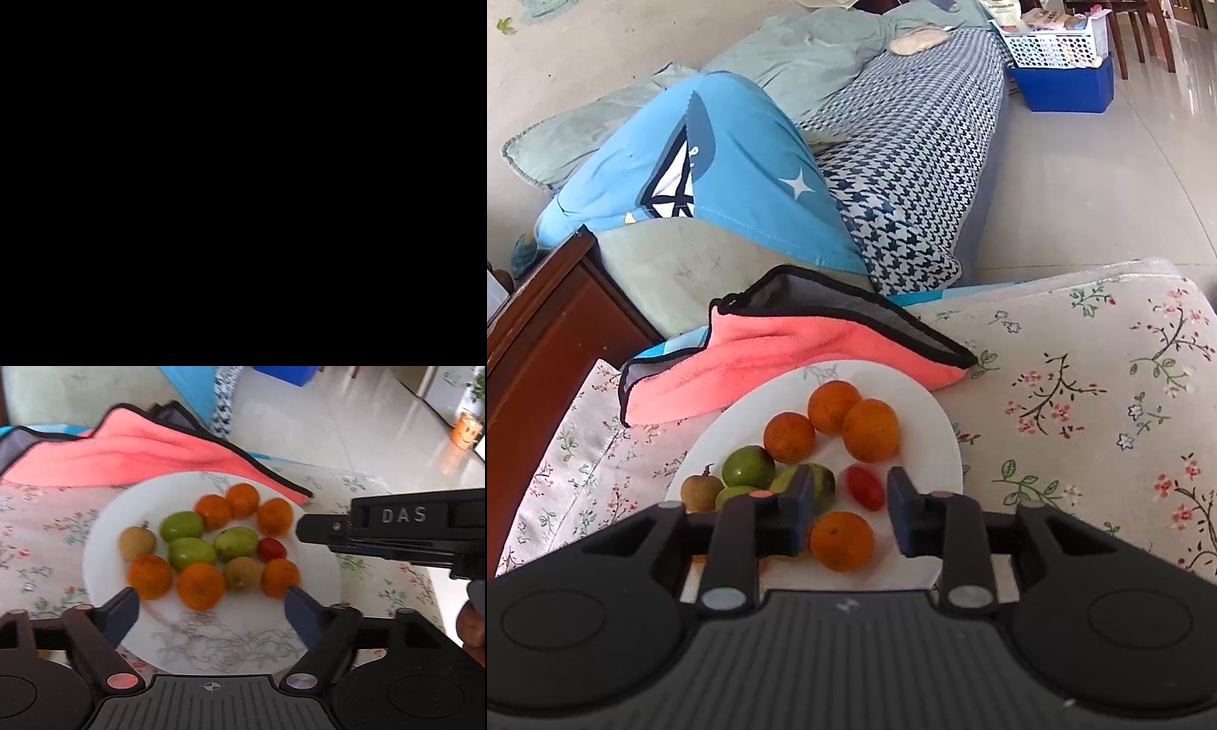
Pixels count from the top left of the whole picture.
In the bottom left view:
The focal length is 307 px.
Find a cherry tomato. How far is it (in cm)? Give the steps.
Pixel: (271, 549)
Edges: (257, 551), (284, 546)
Apparent span = √((284 − 257)² + (551 − 546)²) = 27 px
Real span ≈ 2.3 cm
Distance from the camera = focal length × real span ÷ apparent span = 307 × 2.3 ÷ 27 = 26.2 cm
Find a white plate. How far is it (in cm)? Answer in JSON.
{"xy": [99, 563], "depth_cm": 21.5}
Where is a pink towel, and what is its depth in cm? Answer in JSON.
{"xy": [131, 457], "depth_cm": 29.9}
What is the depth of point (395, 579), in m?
0.266
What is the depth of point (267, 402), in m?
1.346
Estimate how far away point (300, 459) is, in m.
1.026
